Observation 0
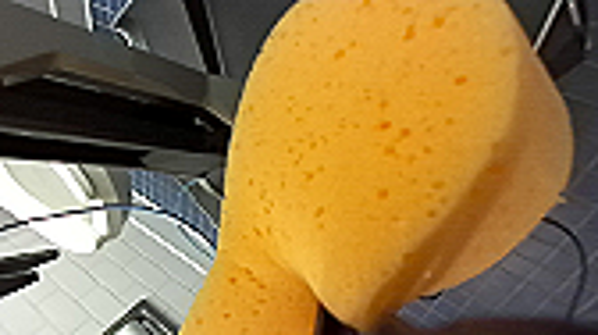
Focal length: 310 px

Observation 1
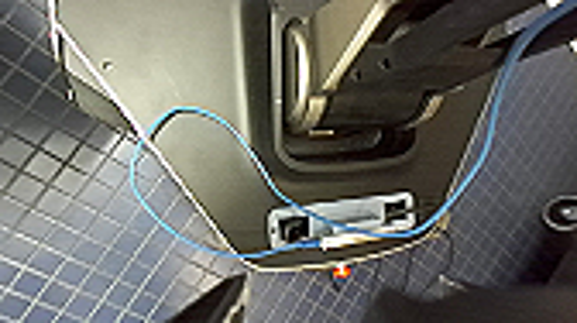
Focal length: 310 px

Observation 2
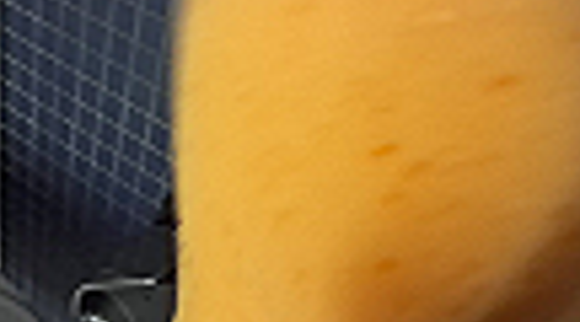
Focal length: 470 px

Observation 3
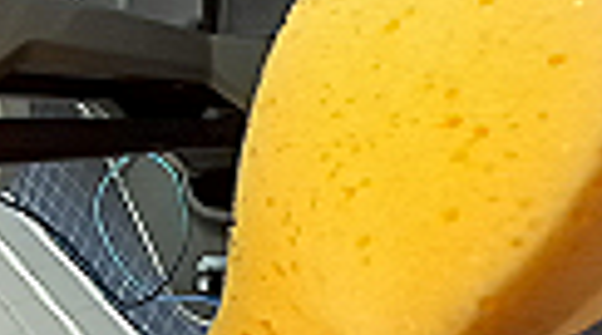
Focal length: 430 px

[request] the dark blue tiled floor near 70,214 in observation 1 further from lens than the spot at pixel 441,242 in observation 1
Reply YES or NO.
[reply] NO.
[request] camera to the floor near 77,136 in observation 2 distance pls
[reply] 0.848 m.
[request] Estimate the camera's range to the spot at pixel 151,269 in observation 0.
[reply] 1.095 m.
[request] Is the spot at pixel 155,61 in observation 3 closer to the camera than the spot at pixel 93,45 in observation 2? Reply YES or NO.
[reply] YES.
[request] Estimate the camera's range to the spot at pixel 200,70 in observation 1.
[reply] 0.355 m.
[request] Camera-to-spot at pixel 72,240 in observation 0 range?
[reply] 0.675 m.
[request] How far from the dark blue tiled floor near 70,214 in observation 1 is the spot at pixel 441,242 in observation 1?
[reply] 0.981 m.
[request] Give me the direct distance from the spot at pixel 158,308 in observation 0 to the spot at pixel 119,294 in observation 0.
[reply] 0.141 m.
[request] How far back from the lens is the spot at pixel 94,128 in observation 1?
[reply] 0.596 m.
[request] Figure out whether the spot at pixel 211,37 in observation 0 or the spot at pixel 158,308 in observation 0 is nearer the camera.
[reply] The spot at pixel 211,37 in observation 0.
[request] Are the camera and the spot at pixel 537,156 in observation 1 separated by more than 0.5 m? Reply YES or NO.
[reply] YES.
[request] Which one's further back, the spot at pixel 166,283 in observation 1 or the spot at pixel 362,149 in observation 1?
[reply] The spot at pixel 166,283 in observation 1.
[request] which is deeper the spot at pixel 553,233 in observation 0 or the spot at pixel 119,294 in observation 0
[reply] The spot at pixel 119,294 in observation 0.
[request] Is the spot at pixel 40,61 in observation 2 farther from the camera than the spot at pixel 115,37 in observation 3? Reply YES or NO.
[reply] YES.
